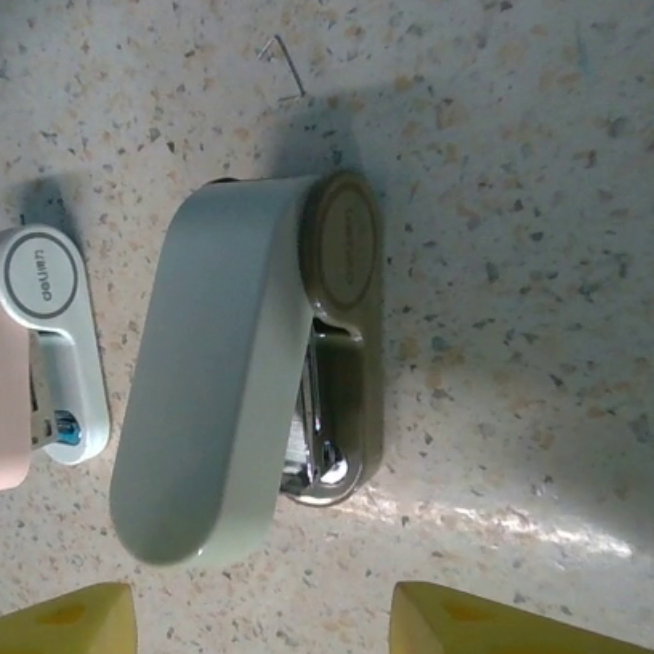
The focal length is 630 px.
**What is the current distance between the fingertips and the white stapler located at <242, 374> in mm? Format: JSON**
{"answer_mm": 36}

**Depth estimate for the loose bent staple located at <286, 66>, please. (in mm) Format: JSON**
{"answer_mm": 118}

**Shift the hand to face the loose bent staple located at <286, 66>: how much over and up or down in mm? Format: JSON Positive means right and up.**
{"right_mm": 5, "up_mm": 73}

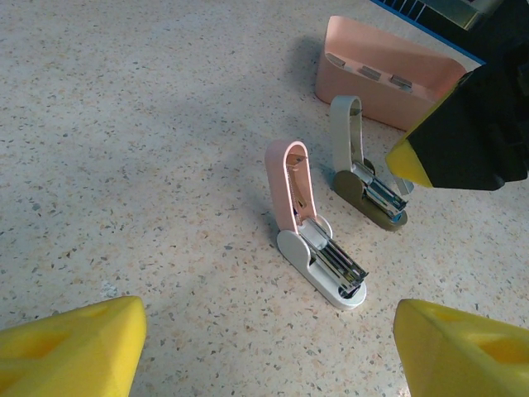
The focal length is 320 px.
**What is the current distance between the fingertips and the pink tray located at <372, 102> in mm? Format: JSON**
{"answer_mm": 291}

